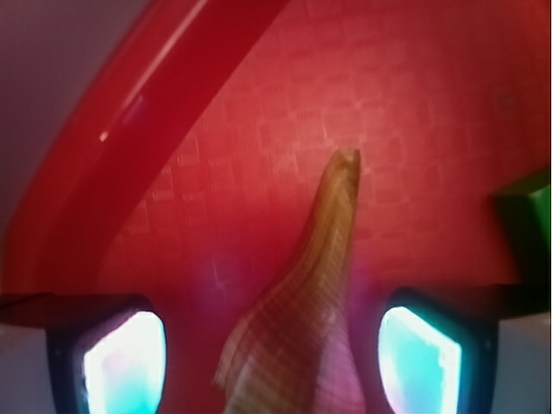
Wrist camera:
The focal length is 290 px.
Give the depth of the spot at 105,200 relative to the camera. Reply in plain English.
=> Looks like 8.0 centimeters.
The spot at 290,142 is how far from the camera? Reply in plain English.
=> I'd say 7.6 centimeters.
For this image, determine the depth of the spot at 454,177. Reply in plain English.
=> About 7.2 centimeters from the camera.
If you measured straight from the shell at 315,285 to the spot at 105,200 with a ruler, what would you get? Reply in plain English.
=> roughly 6.3 centimeters
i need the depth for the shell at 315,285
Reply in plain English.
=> Looks like 7.2 centimeters.
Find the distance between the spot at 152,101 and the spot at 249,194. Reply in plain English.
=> About 3.7 centimeters, straight-line.
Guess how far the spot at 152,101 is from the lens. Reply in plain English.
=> Maybe 7.7 centimeters.
